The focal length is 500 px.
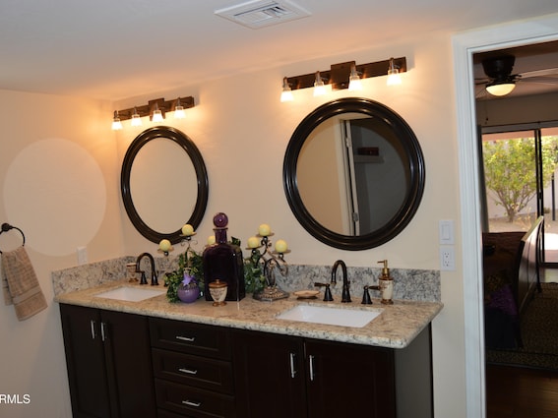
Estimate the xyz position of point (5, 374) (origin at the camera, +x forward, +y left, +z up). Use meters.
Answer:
(2.93, 1.62, -0.98)

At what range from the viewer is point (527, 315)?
16.3 feet

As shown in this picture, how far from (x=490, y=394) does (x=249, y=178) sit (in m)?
2.19

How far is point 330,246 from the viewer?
9.21 feet

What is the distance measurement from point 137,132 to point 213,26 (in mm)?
1663

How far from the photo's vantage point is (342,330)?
2.14 metres

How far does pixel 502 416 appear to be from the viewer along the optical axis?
310cm

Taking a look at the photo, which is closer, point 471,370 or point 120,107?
point 471,370

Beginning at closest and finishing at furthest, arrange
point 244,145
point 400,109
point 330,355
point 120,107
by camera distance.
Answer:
point 330,355, point 400,109, point 244,145, point 120,107

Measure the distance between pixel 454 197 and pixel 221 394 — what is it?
1528mm

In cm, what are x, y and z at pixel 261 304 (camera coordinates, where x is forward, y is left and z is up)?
(269, 10, -52)

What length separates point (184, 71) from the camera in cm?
287

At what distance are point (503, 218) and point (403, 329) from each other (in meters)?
6.19

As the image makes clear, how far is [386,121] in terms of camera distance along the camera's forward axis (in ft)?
8.52

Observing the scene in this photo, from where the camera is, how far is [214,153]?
10.5ft

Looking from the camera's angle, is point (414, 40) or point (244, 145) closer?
point (414, 40)

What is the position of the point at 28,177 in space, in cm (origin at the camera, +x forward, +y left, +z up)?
(309, 156, 20)

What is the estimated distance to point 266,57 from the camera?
2.68 metres

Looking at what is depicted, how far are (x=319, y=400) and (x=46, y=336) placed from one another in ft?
6.29

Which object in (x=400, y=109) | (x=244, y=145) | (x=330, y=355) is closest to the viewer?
(x=330, y=355)

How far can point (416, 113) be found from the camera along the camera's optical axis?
2.52m

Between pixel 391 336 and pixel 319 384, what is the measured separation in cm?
42
